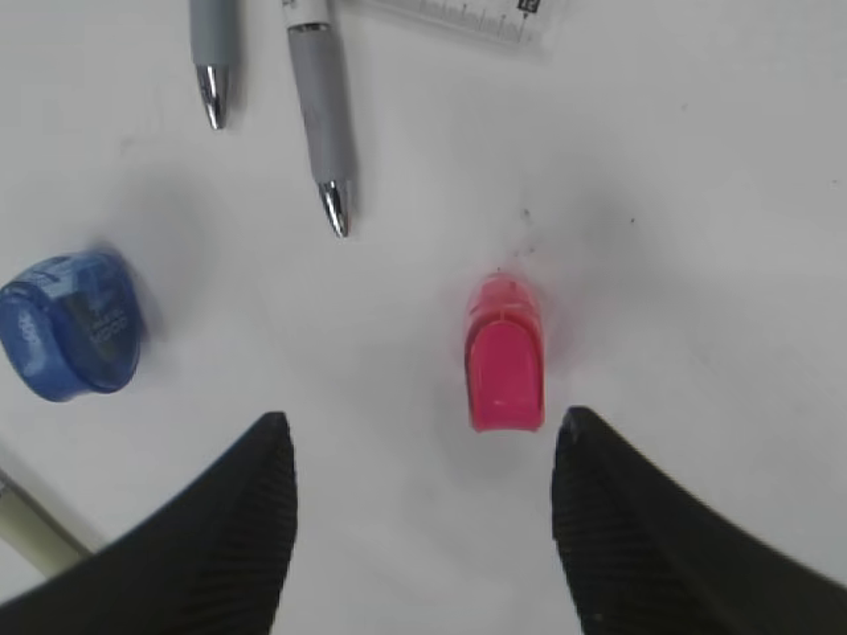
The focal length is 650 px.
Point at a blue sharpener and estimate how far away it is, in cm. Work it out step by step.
Location: (74, 326)
Opposite edges: (55, 257), (85, 393)
Apparent span = √((85 − 55)² + (393 − 257)²) = 139 px
Physical span ≈ 3.8 cm
Depth = focal length × physical span ÷ apparent span = 650 × 3.8 ÷ 139 = 17.8 cm
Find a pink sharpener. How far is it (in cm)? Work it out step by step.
Location: (504, 364)
Opposite edges: (465, 351), (544, 351)
Apparent span = 544 − 465 = 79 px
Physical span ≈ 1.9 cm
Depth = focal length × physical span ÷ apparent span = 650 × 1.9 ÷ 79 = 15.6 cm
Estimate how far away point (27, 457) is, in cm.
22.0
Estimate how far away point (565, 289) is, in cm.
18.5
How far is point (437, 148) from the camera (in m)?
0.18
